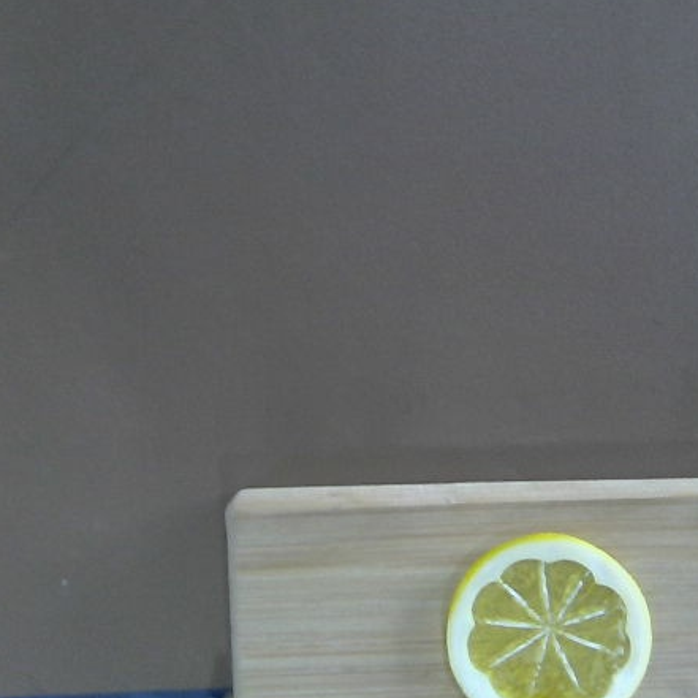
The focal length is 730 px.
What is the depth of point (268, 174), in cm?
21.8
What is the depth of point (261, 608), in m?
0.21
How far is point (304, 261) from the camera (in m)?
0.22
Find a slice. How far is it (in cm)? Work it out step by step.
Position in the image: (550, 618)
Edges: (448, 621), (649, 627)
Apparent size = sqrt((649 - 448)**2 + (627 - 621)**2) = 201 px
Real size ~ 5.7 cm
Depth = focal length * real size / apparent size = 730 * 5.7 / 201 = 20.7 cm
